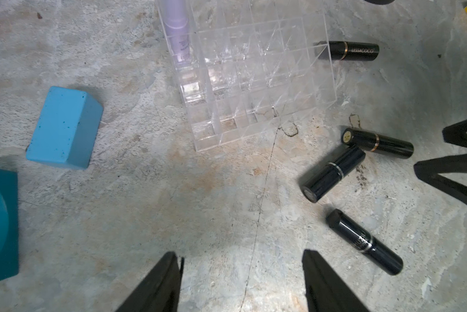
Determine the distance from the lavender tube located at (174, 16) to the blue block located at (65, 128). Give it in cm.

roughly 11cm

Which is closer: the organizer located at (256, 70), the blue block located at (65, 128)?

the blue block

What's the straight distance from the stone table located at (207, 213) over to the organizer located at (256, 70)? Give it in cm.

roughly 16cm

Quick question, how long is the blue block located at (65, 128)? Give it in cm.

roughly 6cm

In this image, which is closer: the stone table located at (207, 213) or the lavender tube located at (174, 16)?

the lavender tube

